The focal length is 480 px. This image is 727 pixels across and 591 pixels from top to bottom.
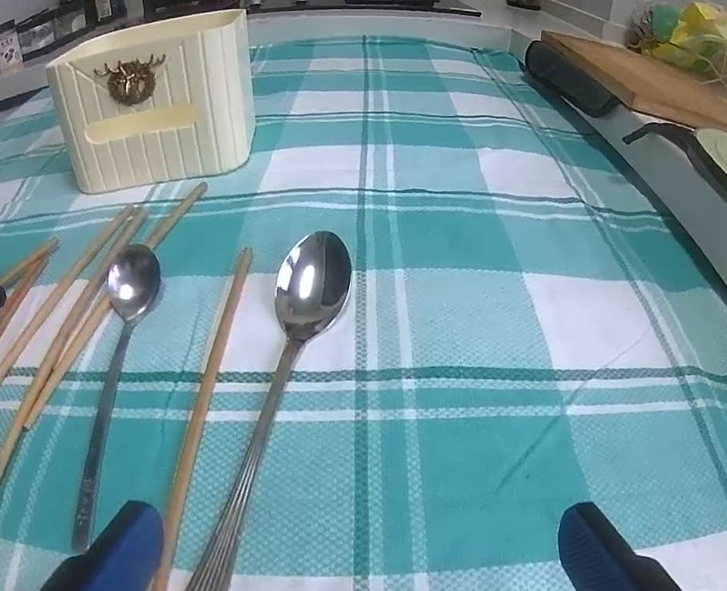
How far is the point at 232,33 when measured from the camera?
0.317 metres

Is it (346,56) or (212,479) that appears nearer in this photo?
(212,479)

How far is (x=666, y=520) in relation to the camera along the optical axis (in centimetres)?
16.1

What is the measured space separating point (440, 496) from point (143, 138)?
0.338 metres

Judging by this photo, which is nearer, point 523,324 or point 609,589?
point 609,589

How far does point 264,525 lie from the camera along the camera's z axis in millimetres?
167

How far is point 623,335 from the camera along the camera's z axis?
24.6 cm

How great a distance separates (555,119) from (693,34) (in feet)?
1.293

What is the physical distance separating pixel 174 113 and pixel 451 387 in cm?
28.9

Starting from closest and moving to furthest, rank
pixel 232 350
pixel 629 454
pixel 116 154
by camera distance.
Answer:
1. pixel 629 454
2. pixel 232 350
3. pixel 116 154

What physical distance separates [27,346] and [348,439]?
19.9cm

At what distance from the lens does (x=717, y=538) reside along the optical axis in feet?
0.492

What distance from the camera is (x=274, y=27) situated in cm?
69.9

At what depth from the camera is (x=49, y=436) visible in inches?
7.51

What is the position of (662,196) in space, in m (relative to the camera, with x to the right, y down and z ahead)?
(0.252, -0.092, 0.347)

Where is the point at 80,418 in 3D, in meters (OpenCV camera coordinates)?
(-0.138, 0.056, 0.200)

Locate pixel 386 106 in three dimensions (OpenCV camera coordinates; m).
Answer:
(0.026, -0.209, 0.500)

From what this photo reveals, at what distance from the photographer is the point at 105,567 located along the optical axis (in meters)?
0.073

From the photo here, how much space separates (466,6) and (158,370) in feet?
3.015

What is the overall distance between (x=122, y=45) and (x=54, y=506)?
41.5 centimetres

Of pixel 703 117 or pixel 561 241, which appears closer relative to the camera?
pixel 561 241

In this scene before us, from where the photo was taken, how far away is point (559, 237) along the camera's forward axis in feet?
1.042

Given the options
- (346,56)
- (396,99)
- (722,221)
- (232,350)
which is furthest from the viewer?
(346,56)
